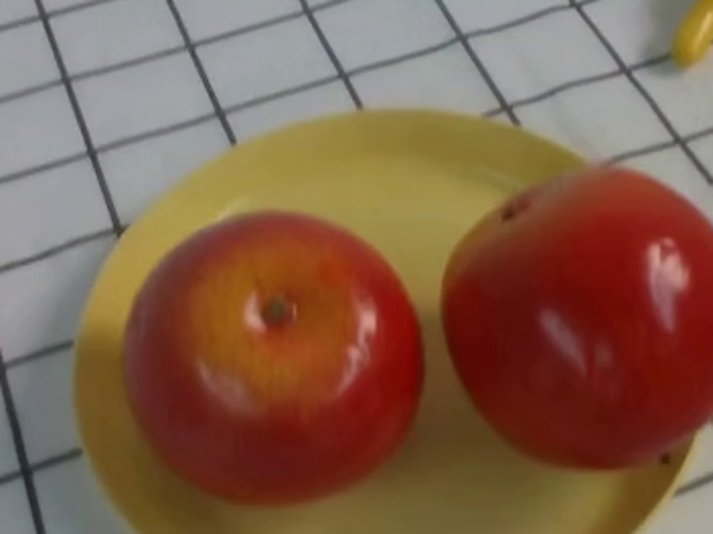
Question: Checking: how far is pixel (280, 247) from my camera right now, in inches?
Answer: 12.1 inches

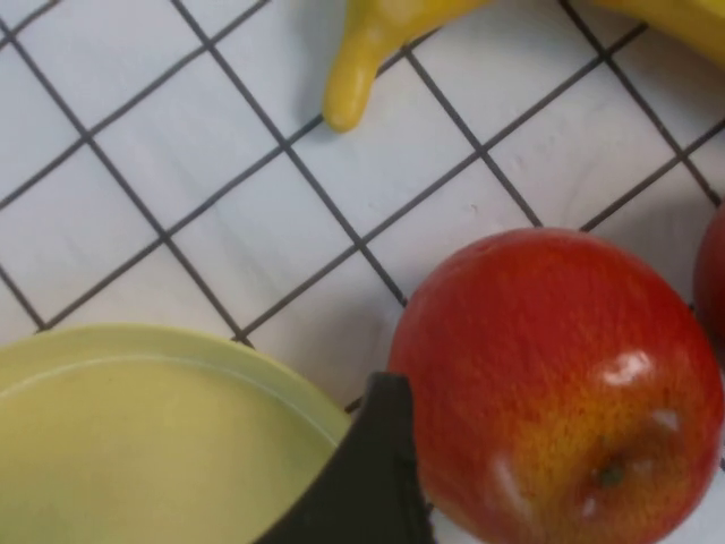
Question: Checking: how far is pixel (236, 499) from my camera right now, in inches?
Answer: 8.5 inches

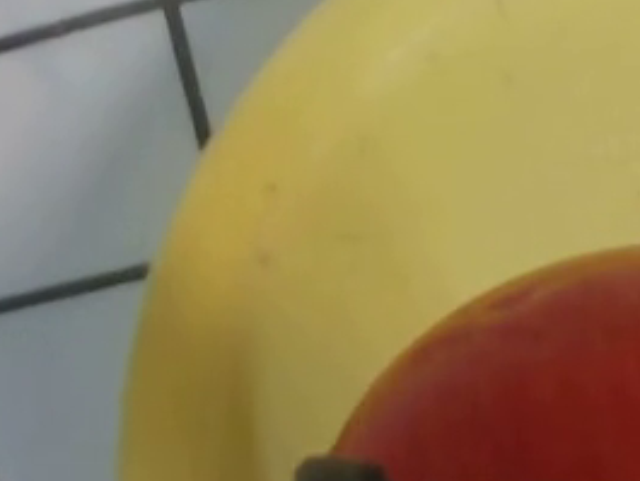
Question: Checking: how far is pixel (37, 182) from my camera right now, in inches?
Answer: 9.3 inches

